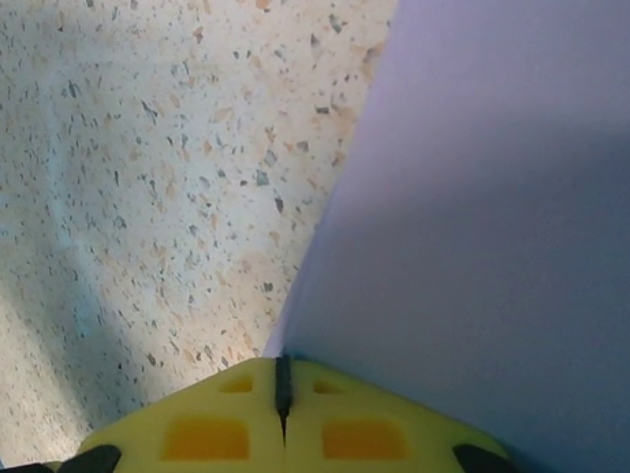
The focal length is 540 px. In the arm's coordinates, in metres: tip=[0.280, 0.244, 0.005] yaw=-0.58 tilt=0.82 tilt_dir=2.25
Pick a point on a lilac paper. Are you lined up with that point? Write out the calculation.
Lilac paper: pixel (537, 156)
Spot straight below the gripper: (298, 381)
Gap right in the image ≈ 0.038 m
Gap up in the image ≈ 0.045 m
Image right, in the arm's axes = (cos(yaw), sin(yaw)) = (cos(-0.58), sin(-0.58)) = (0.836, -0.548)
Image up, in the arm's axes = (-sin(yaw), cos(yaw)) = (0.548, 0.836)
Move = gap right × image right + gap up × image up = 0.038 × (0.836, -0.548) + 0.045 × (0.548, 0.836) = (0.056, 0.017) m
New position = tip + move = (0.280, 0.244) + (0.056, 0.017) = (0.336, 0.261) m
Length of the move = √(0.056² + 0.017²) = 0.059 m
Lined up (within 0.02 m)? 0.059 ≥ 0.02, so no
